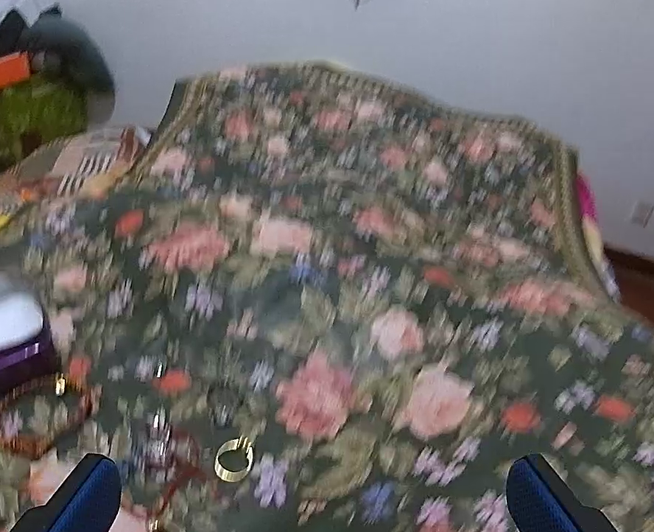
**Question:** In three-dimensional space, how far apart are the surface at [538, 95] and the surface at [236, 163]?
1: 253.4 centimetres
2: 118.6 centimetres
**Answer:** 2: 118.6 centimetres

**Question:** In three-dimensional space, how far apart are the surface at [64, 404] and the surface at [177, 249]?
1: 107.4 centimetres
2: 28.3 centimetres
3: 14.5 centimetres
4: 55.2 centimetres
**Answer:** 3: 14.5 centimetres

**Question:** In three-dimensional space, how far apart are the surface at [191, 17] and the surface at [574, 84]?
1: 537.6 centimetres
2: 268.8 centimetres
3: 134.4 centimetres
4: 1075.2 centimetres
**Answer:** 3: 134.4 centimetres

